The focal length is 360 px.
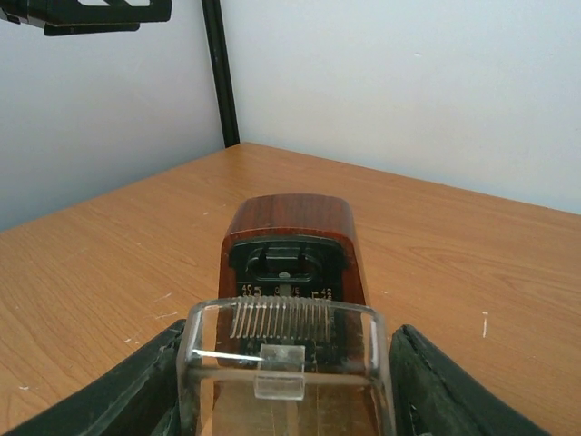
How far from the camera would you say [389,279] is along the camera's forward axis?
379 millimetres

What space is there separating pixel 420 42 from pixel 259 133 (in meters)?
0.418

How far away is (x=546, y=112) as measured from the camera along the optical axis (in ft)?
1.486

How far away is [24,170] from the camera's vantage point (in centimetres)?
59.9

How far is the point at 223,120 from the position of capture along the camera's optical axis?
2.863 ft

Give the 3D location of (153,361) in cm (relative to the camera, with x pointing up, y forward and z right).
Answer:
(-2.8, 6.8, -2.6)

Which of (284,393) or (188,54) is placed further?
(188,54)

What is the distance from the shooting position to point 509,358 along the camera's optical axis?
0.932ft

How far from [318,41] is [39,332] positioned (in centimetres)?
59.5

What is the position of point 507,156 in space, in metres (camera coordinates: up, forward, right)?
(0.085, 0.504, 0.312)

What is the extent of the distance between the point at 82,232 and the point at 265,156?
377mm

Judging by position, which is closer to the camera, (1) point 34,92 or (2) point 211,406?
(2) point 211,406

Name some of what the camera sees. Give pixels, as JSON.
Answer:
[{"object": "clear cover", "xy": [285, 359]}]

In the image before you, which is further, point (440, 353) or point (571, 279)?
point (571, 279)

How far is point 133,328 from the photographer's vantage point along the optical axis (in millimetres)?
342

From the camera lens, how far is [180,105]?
785mm

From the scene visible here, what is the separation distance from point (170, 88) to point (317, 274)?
765 mm

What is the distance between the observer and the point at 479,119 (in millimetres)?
509
